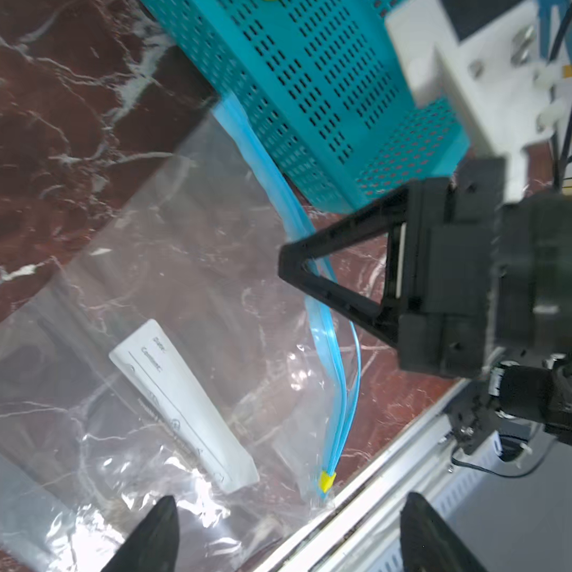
Prompt: Tell me whether the blue basket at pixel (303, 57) is left or right of the end effector.
A: left
B: right
Response: B

Prompt: Looking down the gripper's axis, how far ahead of the tips is the blue basket?
A: 305.8 cm
B: 149.6 cm
C: 73.2 cm
D: 35.8 cm
Response: D

Prompt: Looking through the gripper camera, what's the vertical distance between the gripper's aim line and the blue basket?
A: 13.5 cm up
B: 13.5 cm down
Response: A

